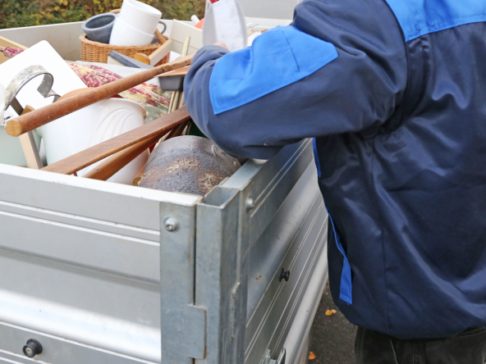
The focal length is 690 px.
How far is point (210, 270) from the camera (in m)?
0.858
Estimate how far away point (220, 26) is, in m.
1.251
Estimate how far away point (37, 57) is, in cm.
134.8
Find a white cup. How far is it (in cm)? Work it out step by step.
Location: (129, 34)
Endpoints: (112, 30), (151, 41)
Size in pixels = sqrt((151 - 112)**2 + (41 - 30)**2) = 41 px
True size ~ 11.4 cm
Distance = focal length * true size / size in pixels = 690 * 11.4 / 41 = 191.9 cm
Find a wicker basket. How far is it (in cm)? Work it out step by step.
Location: (105, 49)
Endpoints: (81, 51), (169, 53)
Size in pixels = sqrt((169 - 81)**2 + (53 - 51)**2) = 88 px
True size ~ 24.1 cm
Distance = focal length * true size / size in pixels = 690 * 24.1 / 88 = 189.0 cm
